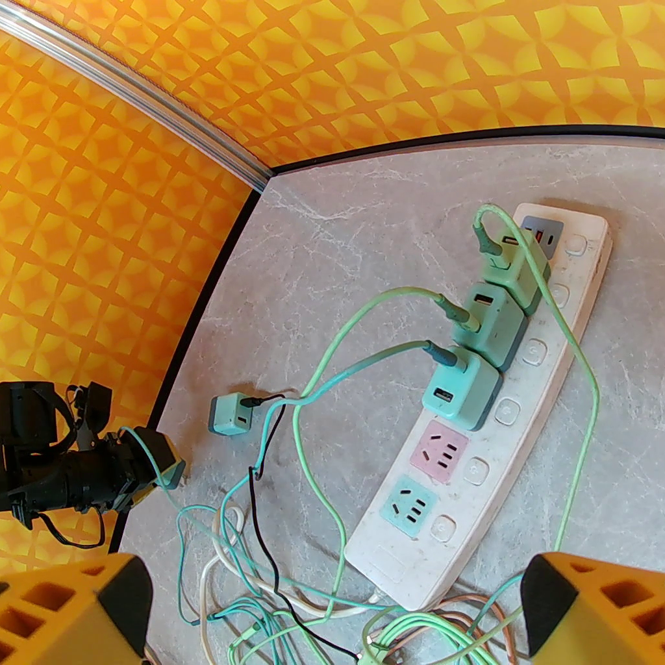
Q1. Scanning the picture left to right like English text, which would you reach first, the pink socket seen at (441, 451) or the white power strip?
A1. the pink socket

Q2. To list the teal socket seen at (409, 506) ahead of the white power strip when naming things across the image from one edge to the other, which edge, right or left, do you begin at?
A2. left

Q3. If the pink socket seen at (441, 451) were knocked straight sideways toward the farther of the photo's left and right edges, which edge would it head for, left or right?
A3. left

Q4. In the camera image, with column numbers increasing rightward, does the teal socket seen at (409, 506) have a smaller or larger column number than the gripper?
A4. larger

